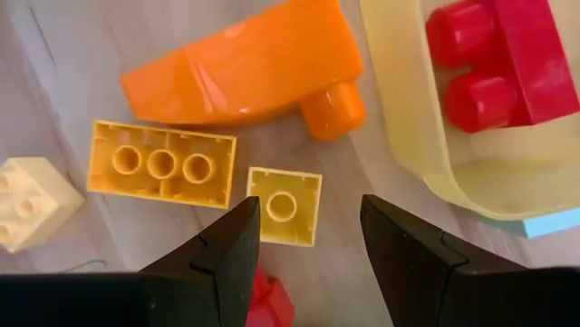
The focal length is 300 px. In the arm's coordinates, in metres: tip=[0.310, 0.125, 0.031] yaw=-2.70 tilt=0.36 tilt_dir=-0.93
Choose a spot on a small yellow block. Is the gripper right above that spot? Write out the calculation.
Small yellow block: pixel (283, 206)
Going straight down, the gripper lands at: (316, 203)
Error right in the image ≈ -0.017 m
Error up in the image ≈ -0.002 m
Image right, in the arm's axes = (cos(yaw), sin(yaw)) = (cos(-2.70), sin(-2.70)) = (-0.904, -0.427)
Image up, in the arm's axes = (-sin(yaw), cos(yaw)) = (0.427, -0.904)
Move = error right * image right + error up * image up = -0.017 * (-0.904, -0.427) + (-0.002) * (0.427, -0.904) = (0.015, 0.009) m
New position = tip + move = (0.310, 0.125) + (0.015, 0.009) = (0.325, 0.134) m
Distance to move = sqrt(0.015^2 + 0.009^2) = 0.017 m
Lined up (within 0.02 m)? 0.017 < 0.02, so yes
